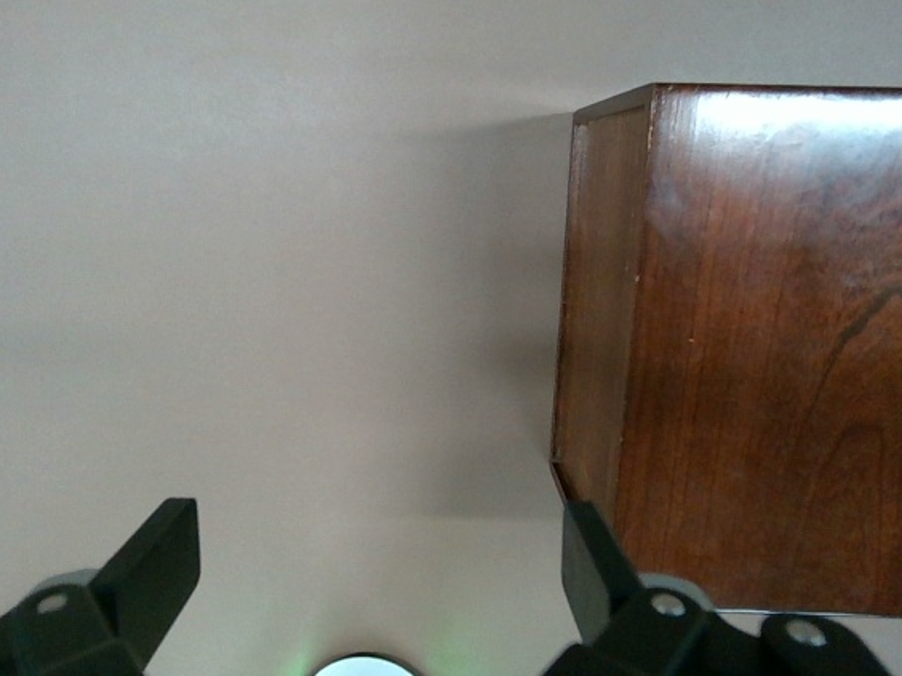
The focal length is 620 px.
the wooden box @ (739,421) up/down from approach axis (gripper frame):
35 mm down
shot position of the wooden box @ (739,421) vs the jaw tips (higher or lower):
higher
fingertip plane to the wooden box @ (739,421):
227 mm
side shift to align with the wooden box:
214 mm right
